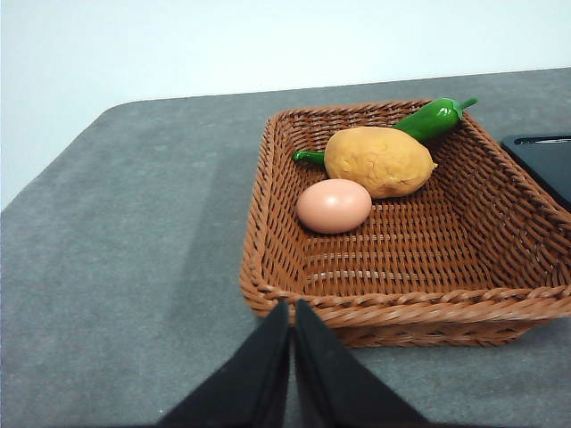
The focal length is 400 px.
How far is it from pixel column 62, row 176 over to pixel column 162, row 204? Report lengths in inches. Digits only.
6.0

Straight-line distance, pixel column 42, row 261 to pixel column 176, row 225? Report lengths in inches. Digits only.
4.3

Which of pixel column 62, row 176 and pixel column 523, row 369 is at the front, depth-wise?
pixel column 523, row 369

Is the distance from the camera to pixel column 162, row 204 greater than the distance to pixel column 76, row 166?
Nope

